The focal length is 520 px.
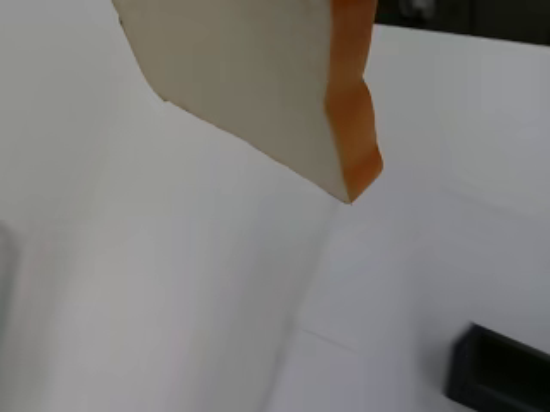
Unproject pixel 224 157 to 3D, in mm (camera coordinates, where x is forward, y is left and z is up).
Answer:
(476, 49, 45)

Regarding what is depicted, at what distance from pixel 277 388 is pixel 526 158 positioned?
0.990 feet

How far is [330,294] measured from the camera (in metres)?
0.413

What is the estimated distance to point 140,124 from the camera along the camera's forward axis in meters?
0.487

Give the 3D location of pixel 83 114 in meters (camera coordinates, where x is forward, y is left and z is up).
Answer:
(0.489, 0.181, 0.086)

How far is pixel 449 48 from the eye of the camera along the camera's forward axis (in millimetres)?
540

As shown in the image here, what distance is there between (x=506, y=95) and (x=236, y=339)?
1.136ft

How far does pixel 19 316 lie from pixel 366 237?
0.917ft

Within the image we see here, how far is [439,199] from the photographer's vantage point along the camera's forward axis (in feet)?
1.496

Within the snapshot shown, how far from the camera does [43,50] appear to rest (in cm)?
52.0

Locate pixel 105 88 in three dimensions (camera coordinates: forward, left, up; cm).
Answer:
(50.4, 16.5, 11.3)

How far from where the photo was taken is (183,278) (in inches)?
16.56

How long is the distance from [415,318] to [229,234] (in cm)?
16.4

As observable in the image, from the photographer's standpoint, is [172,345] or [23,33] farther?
[23,33]

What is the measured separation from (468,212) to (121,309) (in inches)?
11.75

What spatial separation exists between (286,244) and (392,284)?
9.2 cm

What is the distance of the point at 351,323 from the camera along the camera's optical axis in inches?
15.80

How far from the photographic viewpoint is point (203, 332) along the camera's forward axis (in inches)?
15.79

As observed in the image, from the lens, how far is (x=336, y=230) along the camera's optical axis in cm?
44.0
